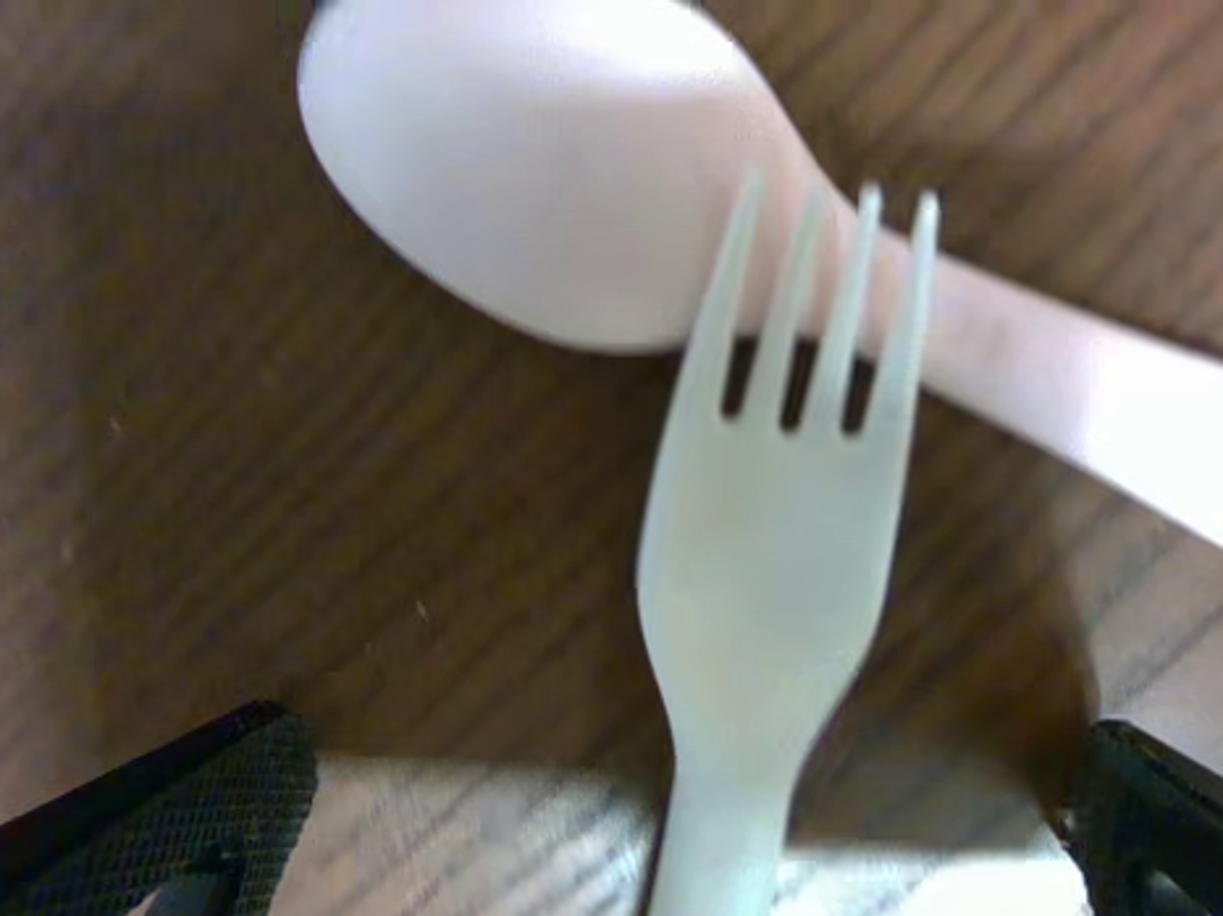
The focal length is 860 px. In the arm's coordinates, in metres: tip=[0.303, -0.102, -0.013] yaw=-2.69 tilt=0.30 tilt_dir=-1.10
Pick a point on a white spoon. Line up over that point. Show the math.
White spoon: pixel (518, 171)
Where the gripper would land: (680, 781)
Gap right in the picture ~ -0.016 m
Gap up in the picture ~ 0.066 m
Picture right, in the arm's axes = (cos(yaw), sin(yaw)) = (cos(-2.69), sin(-2.69)) = (-0.900, -0.436)
Picture up, in the arm's axes = (-sin(yaw), cos(yaw)) = (0.436, -0.900)
Move = gap right * picture right + gap up * picture up = -0.016 * (-0.900, -0.436) + 0.066 * (0.436, -0.900) = (0.043, -0.052) m
Target = tip + move = (0.303, -0.102) + (0.043, -0.052) = (0.346, -0.154) m
Length of the move = sqrt(0.043**2 + (-0.052)**2) = 0.067 m
Lined up before moving (within 0.02 m)? 0.067 >= 0.02, so no
